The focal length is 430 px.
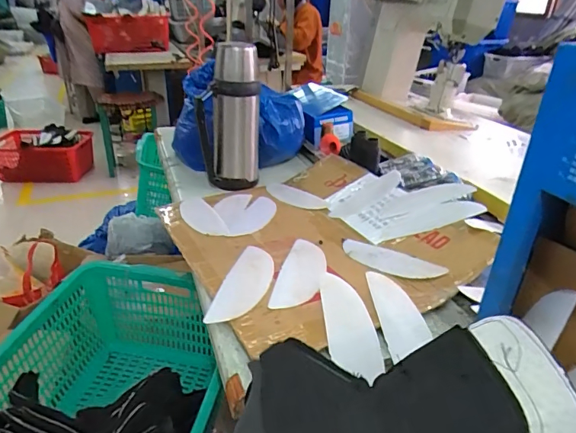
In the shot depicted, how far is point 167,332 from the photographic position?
42.63 inches

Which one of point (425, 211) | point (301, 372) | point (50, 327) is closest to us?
point (301, 372)

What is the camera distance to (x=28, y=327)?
0.853 metres

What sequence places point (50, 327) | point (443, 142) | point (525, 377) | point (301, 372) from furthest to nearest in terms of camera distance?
point (443, 142) → point (50, 327) → point (301, 372) → point (525, 377)

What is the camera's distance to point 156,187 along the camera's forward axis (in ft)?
5.900

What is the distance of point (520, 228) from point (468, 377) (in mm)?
216

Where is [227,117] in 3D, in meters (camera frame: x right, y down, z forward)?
(-0.142, -0.233, 1.012)

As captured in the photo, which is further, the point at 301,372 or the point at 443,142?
the point at 443,142

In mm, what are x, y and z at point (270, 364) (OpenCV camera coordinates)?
(-16, 131, 381)

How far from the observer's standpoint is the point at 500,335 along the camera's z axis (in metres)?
0.300

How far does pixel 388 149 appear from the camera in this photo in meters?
1.131

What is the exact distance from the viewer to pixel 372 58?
1887mm

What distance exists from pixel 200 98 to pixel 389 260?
0.596 meters

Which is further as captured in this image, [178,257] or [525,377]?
[178,257]

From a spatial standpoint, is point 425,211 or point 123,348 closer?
point 425,211

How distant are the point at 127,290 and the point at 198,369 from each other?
0.855 feet

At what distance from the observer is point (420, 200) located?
858mm

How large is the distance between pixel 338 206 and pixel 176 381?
478 mm

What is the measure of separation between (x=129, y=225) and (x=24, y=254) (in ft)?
1.165

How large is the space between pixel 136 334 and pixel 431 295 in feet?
2.448

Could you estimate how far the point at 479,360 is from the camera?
29.7cm

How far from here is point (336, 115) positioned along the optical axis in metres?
1.260

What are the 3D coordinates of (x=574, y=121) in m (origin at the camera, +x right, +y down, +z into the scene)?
(0.247, -0.082, 0.373)
